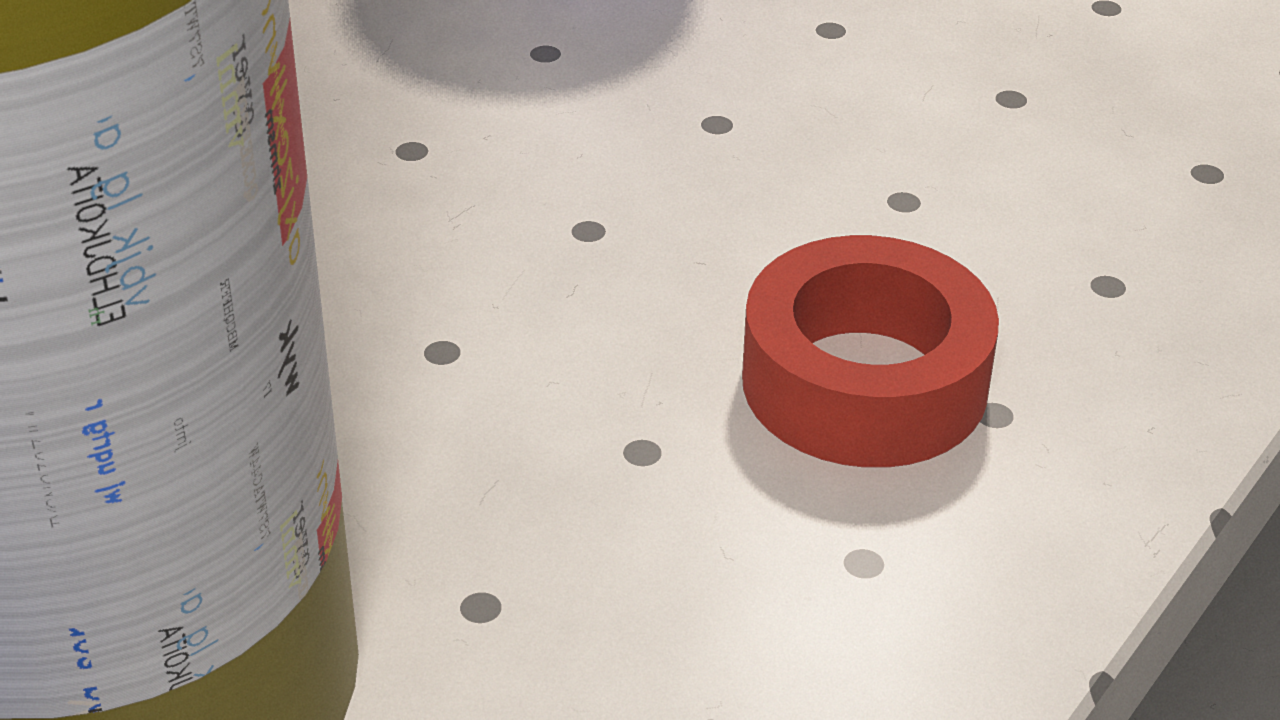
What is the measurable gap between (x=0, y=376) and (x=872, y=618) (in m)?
0.178

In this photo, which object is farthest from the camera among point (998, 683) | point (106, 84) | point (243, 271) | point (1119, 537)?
point (1119, 537)

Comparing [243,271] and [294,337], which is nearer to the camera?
[243,271]

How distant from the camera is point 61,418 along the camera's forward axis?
0.975ft

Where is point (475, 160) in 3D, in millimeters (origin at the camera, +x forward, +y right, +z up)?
(512, -38, 47)

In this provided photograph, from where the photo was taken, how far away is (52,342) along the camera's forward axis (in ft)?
0.947

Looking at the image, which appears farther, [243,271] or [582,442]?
[582,442]

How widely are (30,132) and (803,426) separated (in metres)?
0.202

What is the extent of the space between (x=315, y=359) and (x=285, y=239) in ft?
0.096

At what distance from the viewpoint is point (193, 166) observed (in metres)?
0.287

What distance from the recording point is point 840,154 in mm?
516

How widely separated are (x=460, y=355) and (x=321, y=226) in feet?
0.182

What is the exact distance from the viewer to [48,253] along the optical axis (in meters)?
0.280

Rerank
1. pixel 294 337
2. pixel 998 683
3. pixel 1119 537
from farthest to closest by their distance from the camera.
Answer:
pixel 1119 537, pixel 998 683, pixel 294 337

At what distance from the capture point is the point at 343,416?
445 millimetres

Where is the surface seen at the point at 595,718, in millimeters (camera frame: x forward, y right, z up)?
(387, -8, -63)

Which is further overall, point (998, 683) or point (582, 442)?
point (582, 442)

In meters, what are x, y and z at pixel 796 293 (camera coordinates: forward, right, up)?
(0.447, 0.032, 0.014)

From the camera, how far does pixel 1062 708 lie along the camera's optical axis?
390 millimetres

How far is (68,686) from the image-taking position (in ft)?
1.085

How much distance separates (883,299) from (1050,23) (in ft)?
0.443

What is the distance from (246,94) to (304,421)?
0.209 ft

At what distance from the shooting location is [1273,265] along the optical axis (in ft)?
1.595
